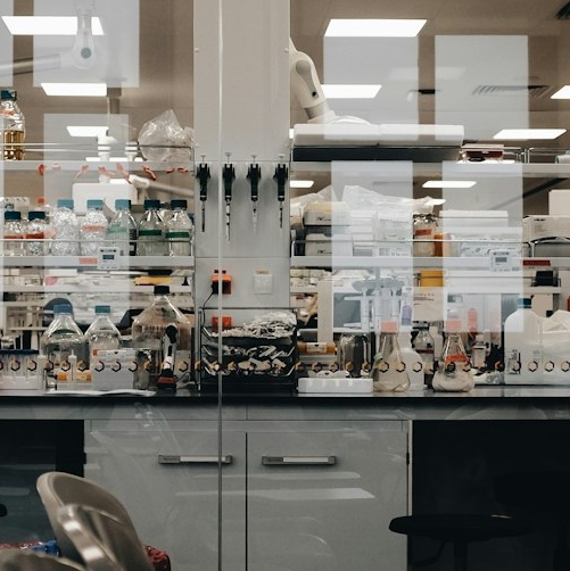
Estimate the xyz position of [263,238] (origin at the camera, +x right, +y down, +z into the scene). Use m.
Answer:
(-0.07, -0.15, 3.68)

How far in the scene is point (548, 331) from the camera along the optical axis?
3.58 meters

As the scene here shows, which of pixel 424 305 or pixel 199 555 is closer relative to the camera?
pixel 199 555

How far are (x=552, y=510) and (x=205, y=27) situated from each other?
190 cm

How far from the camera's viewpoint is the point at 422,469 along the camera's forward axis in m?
3.15

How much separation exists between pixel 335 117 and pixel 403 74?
1.05 feet

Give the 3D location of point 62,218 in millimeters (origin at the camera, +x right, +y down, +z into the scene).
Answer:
(-744, -220, 3683)

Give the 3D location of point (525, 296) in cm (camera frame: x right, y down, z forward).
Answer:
(79, 4, 365)

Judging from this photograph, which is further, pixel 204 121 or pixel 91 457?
pixel 204 121

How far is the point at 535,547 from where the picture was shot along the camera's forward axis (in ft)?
10.7

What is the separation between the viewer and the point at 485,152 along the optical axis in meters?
3.91

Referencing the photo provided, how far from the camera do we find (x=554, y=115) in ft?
12.8

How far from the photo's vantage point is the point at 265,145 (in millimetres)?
3700

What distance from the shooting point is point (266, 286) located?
3.67 meters

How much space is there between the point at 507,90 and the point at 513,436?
1.35 meters

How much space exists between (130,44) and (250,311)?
1172 mm

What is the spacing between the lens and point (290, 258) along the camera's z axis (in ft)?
12.2

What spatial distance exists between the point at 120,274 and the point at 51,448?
0.72 m

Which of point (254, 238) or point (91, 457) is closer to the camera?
point (91, 457)

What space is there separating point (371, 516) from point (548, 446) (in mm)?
566

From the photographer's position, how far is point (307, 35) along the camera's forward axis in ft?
12.7
